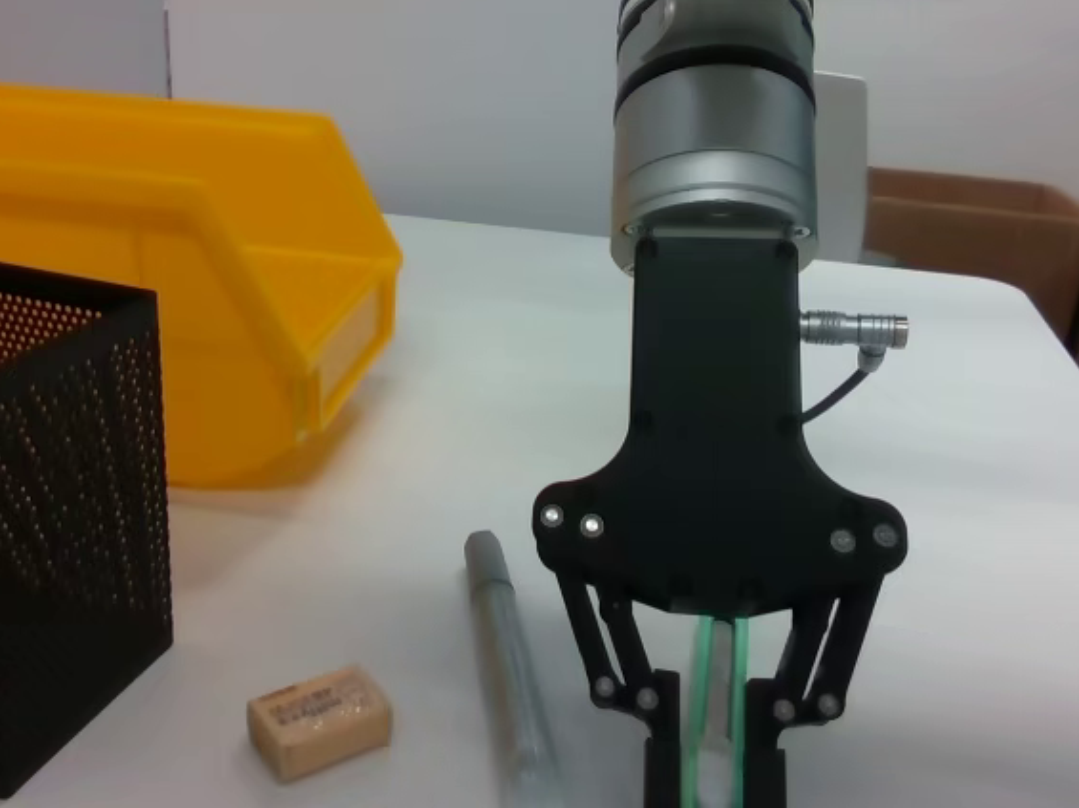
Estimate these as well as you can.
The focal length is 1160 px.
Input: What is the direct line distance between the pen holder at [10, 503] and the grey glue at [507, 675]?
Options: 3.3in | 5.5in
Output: 5.5in
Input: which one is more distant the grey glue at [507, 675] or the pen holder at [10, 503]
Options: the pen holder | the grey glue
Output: the grey glue
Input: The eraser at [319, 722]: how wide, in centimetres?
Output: 2.3cm.
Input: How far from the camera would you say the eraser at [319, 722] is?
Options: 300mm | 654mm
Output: 300mm
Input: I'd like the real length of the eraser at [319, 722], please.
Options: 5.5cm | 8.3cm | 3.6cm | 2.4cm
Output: 3.6cm
